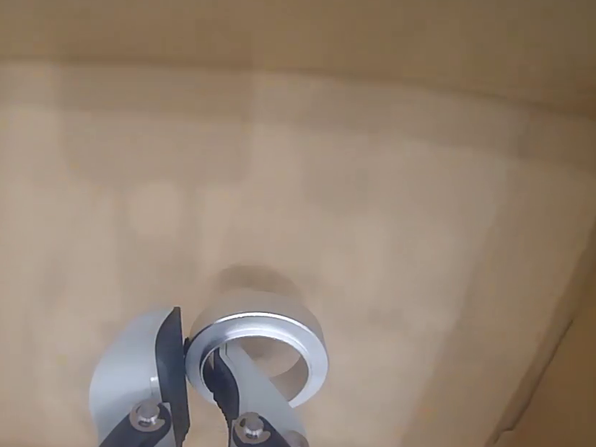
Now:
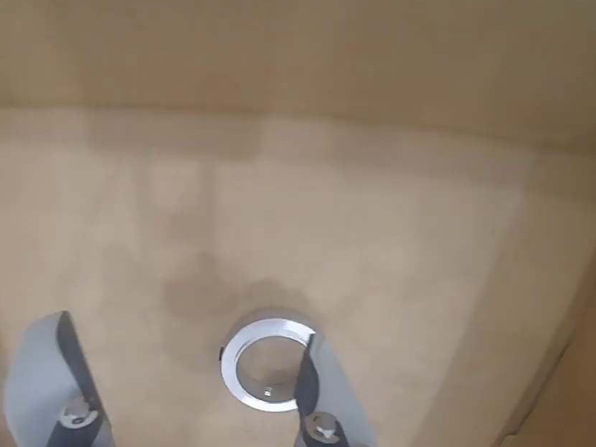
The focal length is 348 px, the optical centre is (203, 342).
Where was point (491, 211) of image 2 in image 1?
[485, 184]
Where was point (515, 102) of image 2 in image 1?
[511, 53]
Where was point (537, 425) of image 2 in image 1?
[537, 418]
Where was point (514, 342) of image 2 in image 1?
[510, 328]
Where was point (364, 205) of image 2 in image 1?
[349, 177]
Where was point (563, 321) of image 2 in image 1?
[561, 305]
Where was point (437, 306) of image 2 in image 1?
[428, 289]
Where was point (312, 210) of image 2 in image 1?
[292, 182]
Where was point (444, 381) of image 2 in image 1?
[436, 373]
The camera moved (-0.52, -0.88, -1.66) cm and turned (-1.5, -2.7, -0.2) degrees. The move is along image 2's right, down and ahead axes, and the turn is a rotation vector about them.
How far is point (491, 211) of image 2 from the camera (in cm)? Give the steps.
Match in image 1: (485, 184)
Lens distortion: too large to triangulate
Estimated depth ≈ 12.9 cm
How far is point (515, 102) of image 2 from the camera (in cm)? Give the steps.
Match in image 1: (511, 53)
Lens distortion: too large to triangulate
Estimated depth ≈ 9.4 cm
